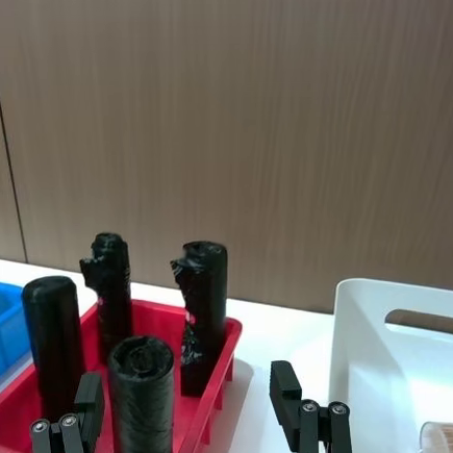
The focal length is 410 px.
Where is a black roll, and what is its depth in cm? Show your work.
Position in the image: (48, 297)
Edges: (33, 352), (81, 344)
Span in pixels = sqrt((81 - 33)^2 + (352 - 344)^2) = 49 px
True span: about 4.0 cm
Depth = focal length * true span / span in pixels = 410 * 4.0 / 49 = 33.5 cm
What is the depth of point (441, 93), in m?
0.448
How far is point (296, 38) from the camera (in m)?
0.475
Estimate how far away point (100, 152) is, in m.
0.620
